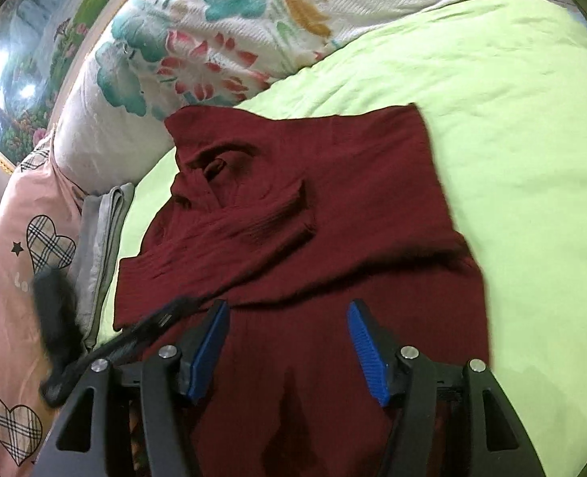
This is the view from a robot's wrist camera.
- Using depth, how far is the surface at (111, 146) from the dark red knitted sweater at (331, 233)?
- About 63.6 centimeters apart.
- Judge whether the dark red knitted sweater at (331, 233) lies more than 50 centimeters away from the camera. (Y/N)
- N
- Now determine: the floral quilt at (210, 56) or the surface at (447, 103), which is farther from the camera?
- The floral quilt at (210, 56) is the more distant one.
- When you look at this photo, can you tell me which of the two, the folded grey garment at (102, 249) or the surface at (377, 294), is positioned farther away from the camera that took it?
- The folded grey garment at (102, 249).
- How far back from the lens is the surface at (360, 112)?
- Estimated at 25.8 centimeters.
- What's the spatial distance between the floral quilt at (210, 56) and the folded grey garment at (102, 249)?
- Approximately 52.6 centimeters.
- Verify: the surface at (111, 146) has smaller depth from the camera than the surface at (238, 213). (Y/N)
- N
